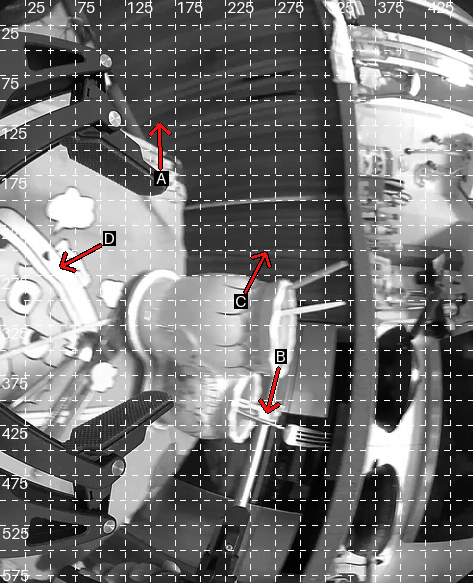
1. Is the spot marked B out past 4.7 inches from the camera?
yes
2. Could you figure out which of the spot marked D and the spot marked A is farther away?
spot marked A
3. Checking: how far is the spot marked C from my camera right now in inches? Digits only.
26.2
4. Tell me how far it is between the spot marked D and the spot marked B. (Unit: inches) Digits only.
9.9
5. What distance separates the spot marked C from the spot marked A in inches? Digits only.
22.2
